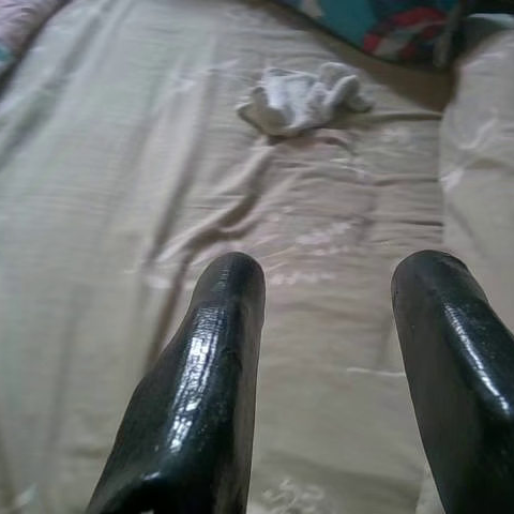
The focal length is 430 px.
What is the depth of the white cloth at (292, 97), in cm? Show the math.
Physical span: about 18.5 cm
Edges: (240, 115), (358, 76)
Span in the image = sqrt((358 - 240)^2 + (115 - 76)^2) = 124 px
Distance from the camera = focal length * physical span / span in the image = 430 * 18.5 / 124 = 64.2 cm
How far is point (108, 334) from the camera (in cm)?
39.0
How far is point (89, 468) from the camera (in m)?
0.319
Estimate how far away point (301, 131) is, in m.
0.608
